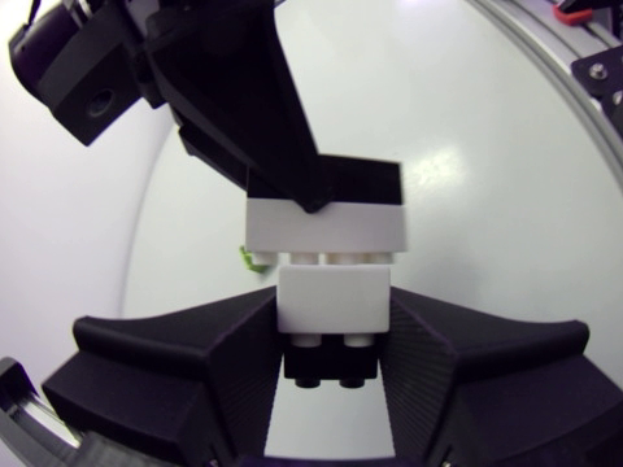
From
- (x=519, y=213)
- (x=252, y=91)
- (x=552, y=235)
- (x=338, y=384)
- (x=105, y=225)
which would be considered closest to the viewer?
(x=252, y=91)

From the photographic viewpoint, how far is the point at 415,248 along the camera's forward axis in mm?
214

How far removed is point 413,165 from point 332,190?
0.16m

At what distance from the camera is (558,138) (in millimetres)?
157

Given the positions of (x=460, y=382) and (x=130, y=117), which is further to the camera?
(x=130, y=117)

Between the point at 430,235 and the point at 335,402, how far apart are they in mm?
152

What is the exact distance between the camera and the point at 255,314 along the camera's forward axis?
0.231 ft

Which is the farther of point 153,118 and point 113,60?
point 153,118

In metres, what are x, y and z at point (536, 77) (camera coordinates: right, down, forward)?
(0.201, -0.136, 0.178)

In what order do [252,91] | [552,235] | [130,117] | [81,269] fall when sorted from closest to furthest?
[252,91], [552,235], [81,269], [130,117]

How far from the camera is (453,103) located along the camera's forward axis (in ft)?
0.76

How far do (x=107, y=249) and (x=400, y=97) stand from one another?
0.74 meters

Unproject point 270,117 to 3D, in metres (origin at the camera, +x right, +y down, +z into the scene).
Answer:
(-0.014, -0.038, 0.093)

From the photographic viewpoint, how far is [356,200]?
0.11 m

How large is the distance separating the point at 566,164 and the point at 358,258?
0.18m

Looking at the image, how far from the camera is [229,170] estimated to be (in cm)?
13.4

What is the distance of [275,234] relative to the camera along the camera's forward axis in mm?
102

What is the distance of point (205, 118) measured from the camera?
0.08 meters

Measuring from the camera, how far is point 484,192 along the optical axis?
0.625ft

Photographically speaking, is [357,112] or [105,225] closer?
[357,112]

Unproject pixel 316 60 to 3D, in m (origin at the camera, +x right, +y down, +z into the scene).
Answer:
(0.004, -0.277, 0.415)

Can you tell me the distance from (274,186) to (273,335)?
0.05m

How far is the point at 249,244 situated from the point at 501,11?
306 mm
